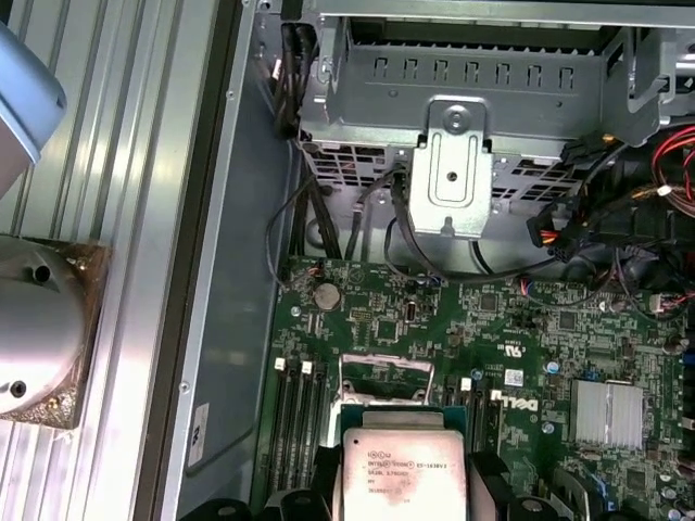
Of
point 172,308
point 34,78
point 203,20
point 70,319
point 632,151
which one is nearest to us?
point 172,308

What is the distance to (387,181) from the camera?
1.059ft

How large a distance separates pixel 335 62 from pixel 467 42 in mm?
97

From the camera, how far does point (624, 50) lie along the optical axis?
0.763ft

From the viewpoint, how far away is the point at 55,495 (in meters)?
0.36

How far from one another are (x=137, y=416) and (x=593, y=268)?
386 mm

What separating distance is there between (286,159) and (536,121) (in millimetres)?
178

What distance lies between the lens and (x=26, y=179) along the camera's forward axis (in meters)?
0.40

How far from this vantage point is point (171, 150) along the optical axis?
39.2 centimetres

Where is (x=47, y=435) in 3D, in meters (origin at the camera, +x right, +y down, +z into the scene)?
(-0.260, 0.147, 0.368)

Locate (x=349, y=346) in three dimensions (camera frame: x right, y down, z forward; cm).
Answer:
(0.1, 6.2, 33.0)

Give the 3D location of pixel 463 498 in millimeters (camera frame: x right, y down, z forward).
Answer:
(38, 77, 142)

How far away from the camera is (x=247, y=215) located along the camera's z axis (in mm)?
258

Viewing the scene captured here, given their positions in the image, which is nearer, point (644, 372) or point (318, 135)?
point (318, 135)

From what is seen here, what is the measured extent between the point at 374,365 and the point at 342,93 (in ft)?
0.63

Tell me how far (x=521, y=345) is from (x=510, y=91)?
17.8cm

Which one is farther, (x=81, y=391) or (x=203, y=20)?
(x=203, y=20)

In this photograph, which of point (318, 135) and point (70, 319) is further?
point (70, 319)

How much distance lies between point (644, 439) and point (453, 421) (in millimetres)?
230

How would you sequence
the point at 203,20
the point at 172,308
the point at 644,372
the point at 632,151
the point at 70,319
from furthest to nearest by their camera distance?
1. the point at 203,20
2. the point at 70,319
3. the point at 644,372
4. the point at 632,151
5. the point at 172,308

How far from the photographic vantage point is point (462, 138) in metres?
0.26

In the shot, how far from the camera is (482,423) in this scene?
1.019ft

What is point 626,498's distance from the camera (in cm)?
29.8
